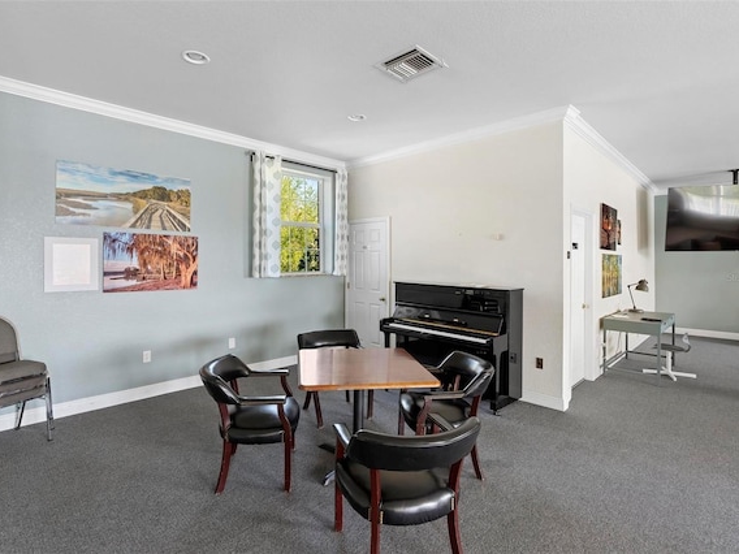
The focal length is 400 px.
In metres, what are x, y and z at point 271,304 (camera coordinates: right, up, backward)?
(-1.29, -0.36, -5.15)

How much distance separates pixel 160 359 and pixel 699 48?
5.29 metres

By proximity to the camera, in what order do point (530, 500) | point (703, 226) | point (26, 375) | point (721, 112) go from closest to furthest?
1. point (530, 500)
2. point (26, 375)
3. point (721, 112)
4. point (703, 226)

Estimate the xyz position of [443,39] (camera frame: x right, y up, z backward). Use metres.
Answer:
(0.48, 1.57, -2.65)

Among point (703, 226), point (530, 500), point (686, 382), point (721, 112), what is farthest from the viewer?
point (703, 226)

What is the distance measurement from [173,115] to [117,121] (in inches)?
20.3

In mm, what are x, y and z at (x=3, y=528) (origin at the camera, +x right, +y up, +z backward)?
(-1955, -1342, -2062)

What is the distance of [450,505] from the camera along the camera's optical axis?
1.76m

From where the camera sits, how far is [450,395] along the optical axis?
8.07 feet

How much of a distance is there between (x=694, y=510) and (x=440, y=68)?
3.30m

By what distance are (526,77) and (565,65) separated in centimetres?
28

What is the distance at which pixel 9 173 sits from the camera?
323cm

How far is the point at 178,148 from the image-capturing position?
4252mm

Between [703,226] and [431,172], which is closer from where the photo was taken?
[431,172]

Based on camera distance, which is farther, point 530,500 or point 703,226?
point 703,226

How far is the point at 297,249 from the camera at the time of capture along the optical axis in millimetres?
5586

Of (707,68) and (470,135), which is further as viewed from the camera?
(470,135)

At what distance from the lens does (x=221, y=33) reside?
8.37ft

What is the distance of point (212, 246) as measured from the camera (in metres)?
4.57

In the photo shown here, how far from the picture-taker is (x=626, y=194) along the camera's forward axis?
6182 millimetres

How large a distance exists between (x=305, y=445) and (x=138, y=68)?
3.16 m

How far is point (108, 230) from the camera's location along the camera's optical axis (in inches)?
148

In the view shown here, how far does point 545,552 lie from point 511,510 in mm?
333
